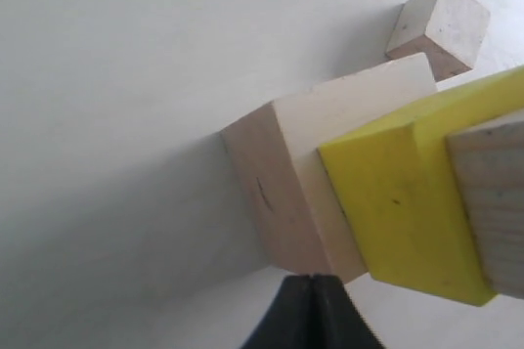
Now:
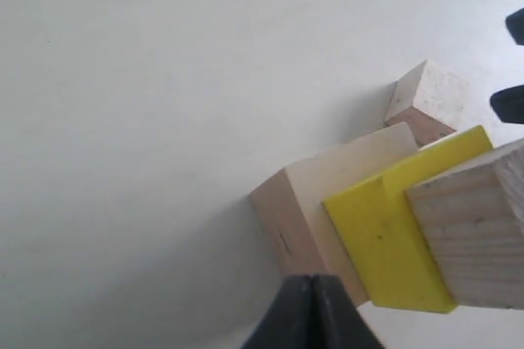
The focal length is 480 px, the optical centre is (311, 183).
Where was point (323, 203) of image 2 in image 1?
[318, 150]
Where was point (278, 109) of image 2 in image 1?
[259, 25]
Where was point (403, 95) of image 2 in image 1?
[411, 20]
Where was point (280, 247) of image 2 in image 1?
[256, 198]
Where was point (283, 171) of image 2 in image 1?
[270, 106]
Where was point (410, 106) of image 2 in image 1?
[421, 34]
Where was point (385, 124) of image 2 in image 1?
[387, 56]
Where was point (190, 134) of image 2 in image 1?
[146, 49]
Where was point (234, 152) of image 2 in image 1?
[202, 77]
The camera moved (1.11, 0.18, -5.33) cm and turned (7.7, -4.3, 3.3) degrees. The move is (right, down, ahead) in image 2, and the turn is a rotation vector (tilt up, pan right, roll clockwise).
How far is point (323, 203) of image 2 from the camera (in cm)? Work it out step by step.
Match in image 1: (318, 150)
Lens distortion: small
Corrected for the turn = (318, 150) rotated by (-7.7, 4.3, -3.3) degrees = (354, 213)
Parallax in x = 354 - 323 = 31 px
Pixels from centre = 354 - 311 = 43 px
Depth = (focal length * move right - pixels from centre * move ahead) / parallax = (480 * 1.11 - 43 * (-5.33)) / 31 = (532.8 - (-229.19)) / 31 = 761.99 / 31 = 24.6 cm
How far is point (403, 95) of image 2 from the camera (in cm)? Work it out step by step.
Match in image 1: (411, 20)
Lens distortion: small
Corrected for the turn = (411, 20) rotated by (-7.7, 4.3, -3.3) degrees = (437, 81)
Parallax in x = 437 - 403 = 34 px
Pixels from centre = 437 - 311 = 126 px
Depth = (focal length * move right - pixels from centre * move ahead) / parallax = (480 * 1.11 - 126 * (-5.33)) / 34 = (532.8 - (-671.58)) / 34 = 1204.38 / 34 = 35.4 cm
